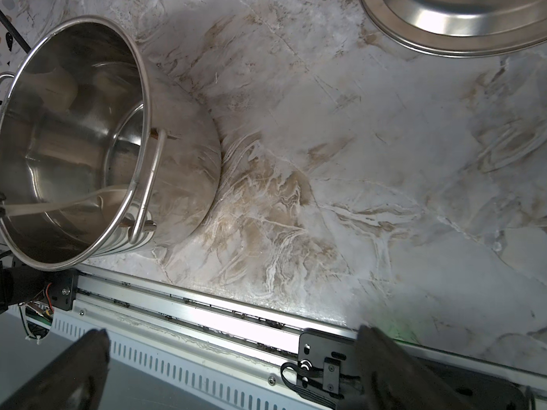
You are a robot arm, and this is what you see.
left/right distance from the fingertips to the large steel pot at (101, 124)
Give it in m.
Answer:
left 0.230 m
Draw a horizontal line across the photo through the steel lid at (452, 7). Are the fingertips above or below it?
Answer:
below
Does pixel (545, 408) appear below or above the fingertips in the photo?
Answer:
below
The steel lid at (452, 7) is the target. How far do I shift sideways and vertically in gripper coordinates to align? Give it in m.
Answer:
right 0.231 m, then up 0.128 m
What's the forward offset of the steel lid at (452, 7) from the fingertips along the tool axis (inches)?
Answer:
10.7 in
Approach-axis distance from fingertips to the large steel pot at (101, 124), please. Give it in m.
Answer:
0.380 m
